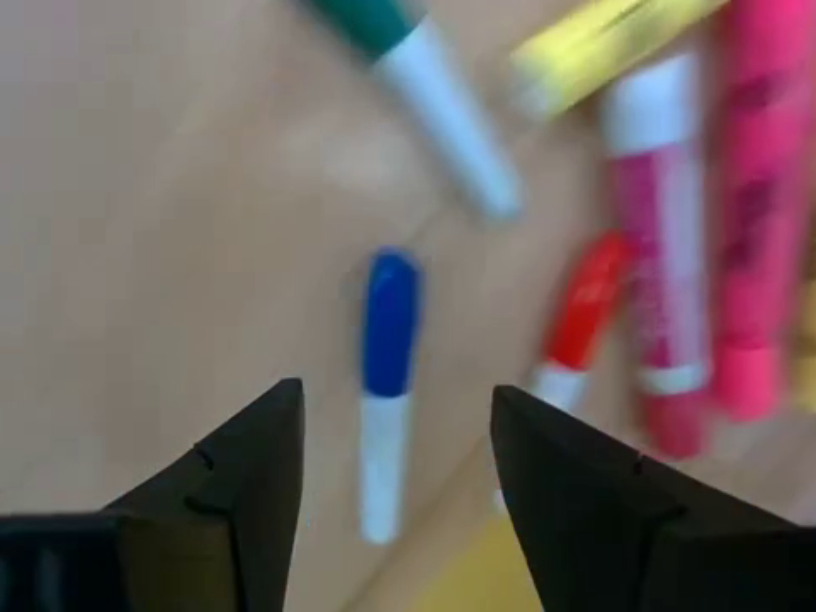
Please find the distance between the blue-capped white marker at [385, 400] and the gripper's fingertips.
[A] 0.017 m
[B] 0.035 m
B
